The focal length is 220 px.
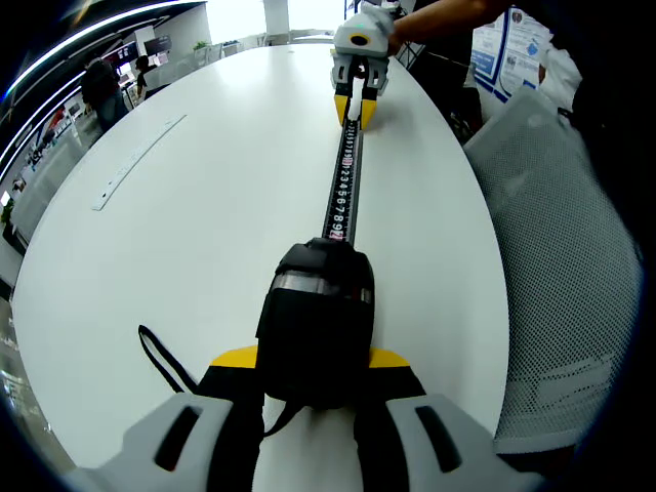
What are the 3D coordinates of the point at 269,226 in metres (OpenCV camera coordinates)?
(-0.045, -0.021, 0.194)

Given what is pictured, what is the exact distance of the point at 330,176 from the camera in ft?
0.749

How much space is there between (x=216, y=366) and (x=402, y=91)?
626mm

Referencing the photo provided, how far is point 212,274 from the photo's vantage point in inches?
6.67

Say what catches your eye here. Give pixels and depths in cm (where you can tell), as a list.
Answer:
- tape measure [316,318]: 7.6 cm
- grey mesh chair [554,287]

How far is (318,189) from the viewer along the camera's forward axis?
0.218 metres

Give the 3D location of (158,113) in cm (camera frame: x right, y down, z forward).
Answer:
(-47.8, -40.5, 41.9)

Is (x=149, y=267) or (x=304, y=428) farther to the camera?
(x=149, y=267)

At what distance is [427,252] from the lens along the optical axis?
0.181 metres

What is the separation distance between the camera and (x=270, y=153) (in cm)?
25.3

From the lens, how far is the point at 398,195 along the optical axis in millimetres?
216

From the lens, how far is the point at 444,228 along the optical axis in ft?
0.642

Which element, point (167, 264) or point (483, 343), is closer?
point (483, 343)

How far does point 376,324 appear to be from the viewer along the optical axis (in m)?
0.150

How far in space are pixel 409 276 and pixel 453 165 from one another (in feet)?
0.671

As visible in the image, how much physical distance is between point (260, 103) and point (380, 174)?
303 mm

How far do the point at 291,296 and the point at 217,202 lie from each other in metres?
0.177

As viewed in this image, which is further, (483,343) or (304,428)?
(483,343)
